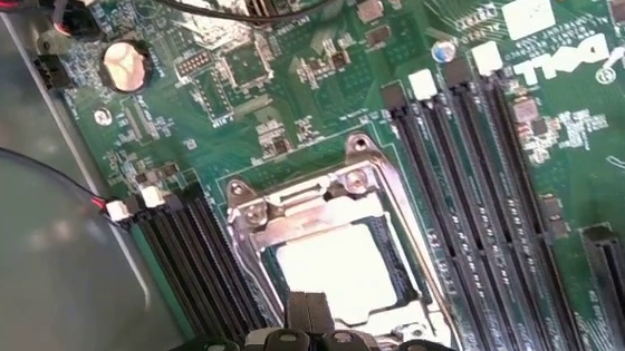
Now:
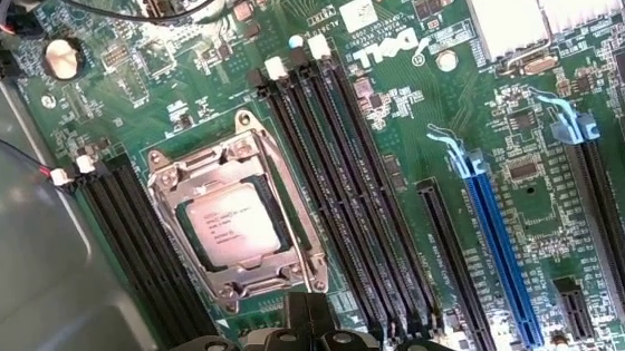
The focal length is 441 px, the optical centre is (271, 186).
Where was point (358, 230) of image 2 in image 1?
[499, 283]
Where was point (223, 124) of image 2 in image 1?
[330, 150]
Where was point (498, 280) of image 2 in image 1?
out of view
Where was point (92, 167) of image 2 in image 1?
[161, 201]
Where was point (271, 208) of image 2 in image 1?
[389, 256]
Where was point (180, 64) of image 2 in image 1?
[277, 75]
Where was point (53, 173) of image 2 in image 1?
[109, 205]
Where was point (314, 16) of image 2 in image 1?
[465, 17]
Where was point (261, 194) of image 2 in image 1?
[377, 238]
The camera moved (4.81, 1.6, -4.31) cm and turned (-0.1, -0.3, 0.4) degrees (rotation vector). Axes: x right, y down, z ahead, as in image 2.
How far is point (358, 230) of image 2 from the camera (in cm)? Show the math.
Match in image 1: (499, 283)
Lens distortion: small
Corrected for the turn = (499, 283) rotated by (0.1, 0.3, -0.4) degrees = (503, 281)
Parallax in x = 503 − 358 = 145 px
Pixels from centre = 503 − 271 = 232 px
Depth = (focal length × move right − pixels from centre × move ahead) ÷ parallax = (441 × 4.81 − 232 × (-4.31)) ÷ 145 = (2121.21 − (-999.92)) ÷ 145 = 3121.13 ÷ 145 = 21.5 cm
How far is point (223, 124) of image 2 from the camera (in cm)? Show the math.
Match in image 1: (330, 150)
Lens distortion: small
Corrected for the turn = (330, 150) rotated by (0.1, 0.3, -0.4) degrees = (332, 149)
Parallax in x = 332 − 223 = 109 px
Pixels from centre = 332 − 271 = 61 px
Depth = (focal length × move right − pixels from centre × move ahead) ÷ parallax = (441 × 4.81 − 61 × (-4.31)) ÷ 109 = (2121.21 − (-262.91)) ÷ 109 = 2384.12 ÷ 109 = 21.9 cm
